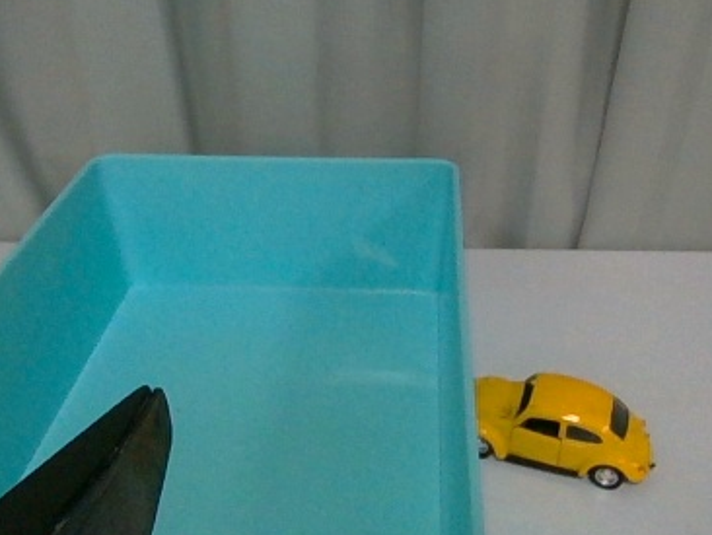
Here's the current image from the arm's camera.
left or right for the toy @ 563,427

Right.

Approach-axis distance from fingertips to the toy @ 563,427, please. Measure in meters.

~0.217 m.

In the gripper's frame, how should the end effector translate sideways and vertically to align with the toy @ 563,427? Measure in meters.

0.075 m to the right; 0.218 m down.

